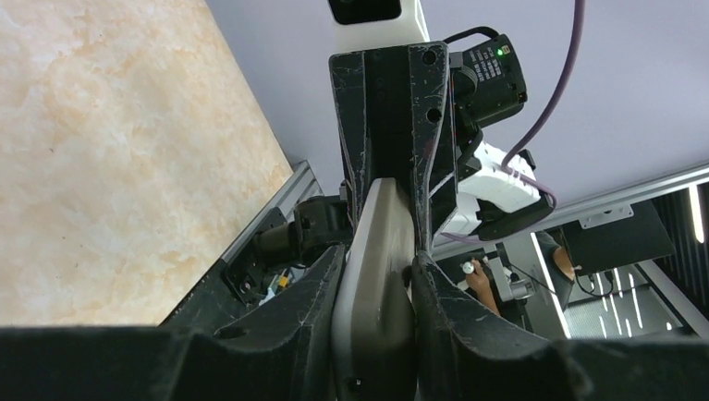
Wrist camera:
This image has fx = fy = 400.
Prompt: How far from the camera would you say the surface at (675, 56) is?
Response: Somewhere near 65.4 centimetres.

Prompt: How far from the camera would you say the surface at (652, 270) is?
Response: Somewhere near 436.4 centimetres.

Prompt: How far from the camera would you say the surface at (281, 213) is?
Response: Somewhere near 69.0 centimetres.

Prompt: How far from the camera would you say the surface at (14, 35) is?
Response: Somewhere near 36.9 centimetres.

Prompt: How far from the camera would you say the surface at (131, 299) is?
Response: Somewhere near 38.6 centimetres.

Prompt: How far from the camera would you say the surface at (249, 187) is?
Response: Somewhere near 63.8 centimetres.

